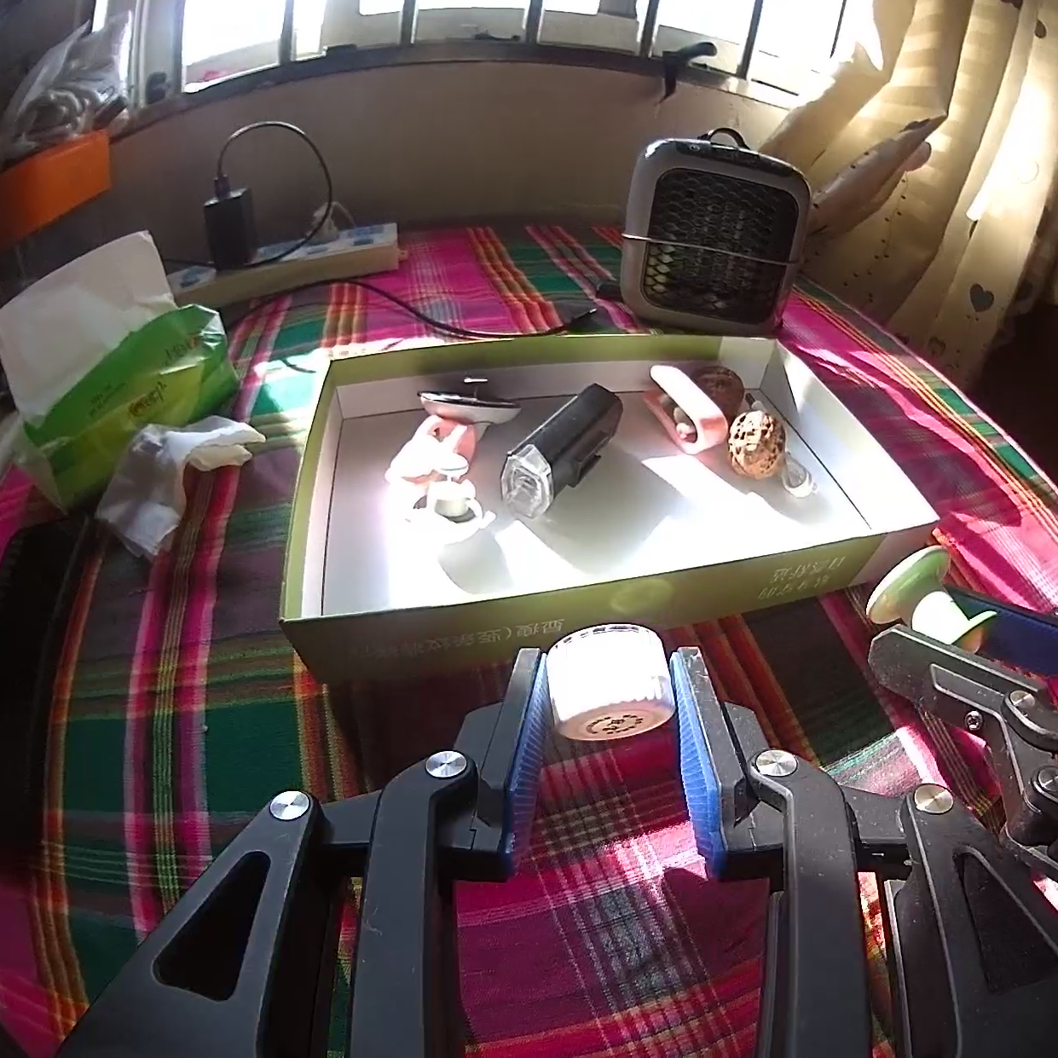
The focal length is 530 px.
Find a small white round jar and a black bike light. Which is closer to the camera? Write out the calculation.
Small white round jar: at (605, 680), depth ≈ 10.5 cm
Black bike light: at (561, 453), depth ≈ 19.8 cm
Comparison: 10.5 < 19.8
Closer to the camera: small white round jar
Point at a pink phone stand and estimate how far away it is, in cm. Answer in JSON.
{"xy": [446, 453], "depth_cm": 19.2}
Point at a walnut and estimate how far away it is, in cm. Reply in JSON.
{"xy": [757, 440], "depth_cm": 22.3}
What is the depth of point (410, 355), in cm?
22.2
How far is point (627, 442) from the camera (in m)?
0.247
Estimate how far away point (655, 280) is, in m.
0.317
